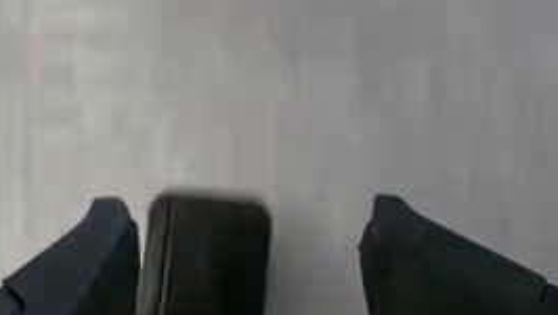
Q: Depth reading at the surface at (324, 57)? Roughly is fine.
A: 27 cm
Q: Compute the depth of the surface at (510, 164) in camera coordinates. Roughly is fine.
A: 26 cm
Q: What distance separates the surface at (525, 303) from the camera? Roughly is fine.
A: 7 cm
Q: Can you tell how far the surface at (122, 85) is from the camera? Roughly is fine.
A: 26 cm
